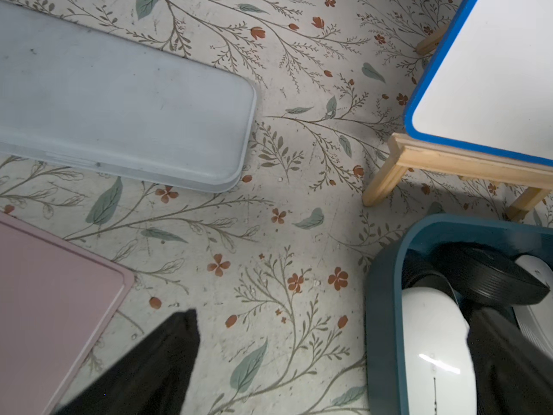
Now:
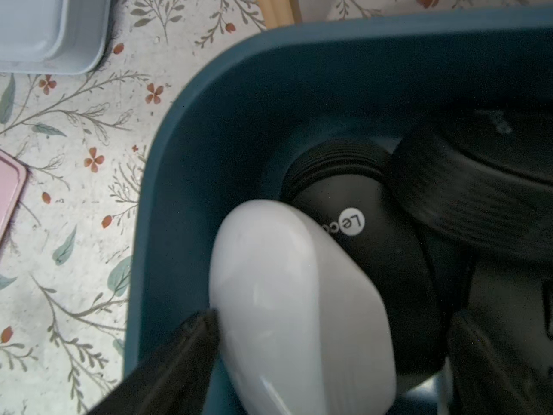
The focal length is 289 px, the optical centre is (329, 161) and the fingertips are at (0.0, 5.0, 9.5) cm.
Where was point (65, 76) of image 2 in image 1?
[192, 191]
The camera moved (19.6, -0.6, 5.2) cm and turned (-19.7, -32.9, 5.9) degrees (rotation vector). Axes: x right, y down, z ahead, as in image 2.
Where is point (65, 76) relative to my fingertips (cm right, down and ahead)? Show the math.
Match in image 1: (192, 191)
Lens distortion: small
Corrected for the turn = (192, 191) rotated by (19.7, 32.9, -5.9) degrees = (366, 94)
Disparity in x = 366 - 65 = 301 px
Pixels from centre = 366 - 329 = 37 px
Depth = (focal length × move right - pixels from centre × move ahead) / disparity = (289 × 19.6 - 37 × 5.2) / 301 = (5664.4 - 192.4) / 301 = 5472 / 301 = 18.2 cm
Right of the camera ≈ -16.6 cm
Down from the camera ≈ -5.0 cm
From the fingertips = (right, down, depth) - fingertips = (-16.6, -5.0, 18.2) - (0.0, 5.0, 9.5) = (-16.6, -10.0, 8.7) cm
Between the fingers? no
